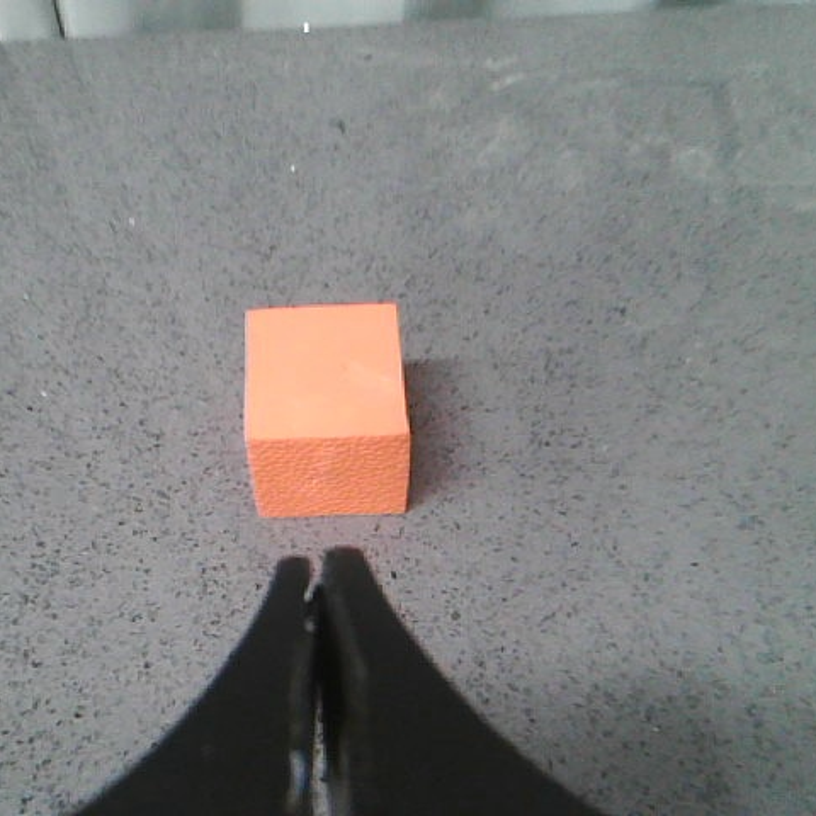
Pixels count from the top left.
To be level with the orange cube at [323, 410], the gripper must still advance 178 millimeters.
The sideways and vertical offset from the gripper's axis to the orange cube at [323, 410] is 2 millimeters to the left and 41 millimeters down.
